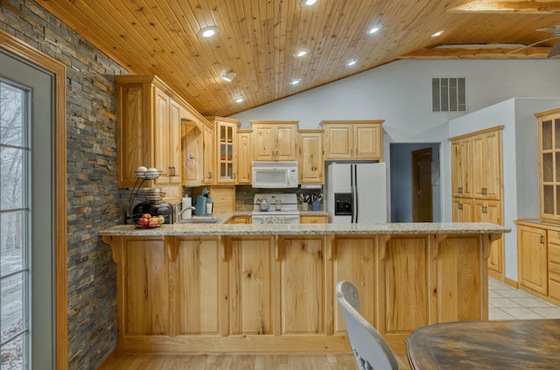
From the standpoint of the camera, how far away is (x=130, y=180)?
2.50 m

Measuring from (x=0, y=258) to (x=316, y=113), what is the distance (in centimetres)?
473

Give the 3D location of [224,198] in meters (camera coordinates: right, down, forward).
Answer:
(-0.93, 0.23, 5.14)

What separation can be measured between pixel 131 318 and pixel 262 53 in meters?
2.77

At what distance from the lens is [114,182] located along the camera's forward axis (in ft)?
8.13

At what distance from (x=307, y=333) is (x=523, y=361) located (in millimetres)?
1642

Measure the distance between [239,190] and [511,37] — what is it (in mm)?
5420

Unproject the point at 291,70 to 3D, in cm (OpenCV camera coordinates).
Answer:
(16, -153, 409)

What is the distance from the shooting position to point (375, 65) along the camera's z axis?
537 centimetres

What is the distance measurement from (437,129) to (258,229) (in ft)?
15.2

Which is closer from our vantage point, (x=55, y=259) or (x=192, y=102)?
(x=55, y=259)

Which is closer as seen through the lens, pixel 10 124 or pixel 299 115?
pixel 10 124

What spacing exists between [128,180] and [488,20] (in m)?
5.39

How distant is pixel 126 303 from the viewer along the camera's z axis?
2.48 metres

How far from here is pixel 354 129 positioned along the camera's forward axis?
499 cm

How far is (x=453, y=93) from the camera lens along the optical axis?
219 inches

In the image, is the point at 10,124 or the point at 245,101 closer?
the point at 10,124

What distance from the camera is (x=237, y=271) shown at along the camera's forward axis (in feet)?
8.09

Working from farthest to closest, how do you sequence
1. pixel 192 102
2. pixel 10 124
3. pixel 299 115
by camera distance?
pixel 299 115 → pixel 192 102 → pixel 10 124

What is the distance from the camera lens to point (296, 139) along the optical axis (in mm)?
4996

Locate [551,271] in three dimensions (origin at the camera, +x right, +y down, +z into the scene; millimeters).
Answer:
(3140, 1001, 3547)

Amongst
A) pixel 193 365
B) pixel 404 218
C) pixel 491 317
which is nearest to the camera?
pixel 193 365

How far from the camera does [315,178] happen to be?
198 inches
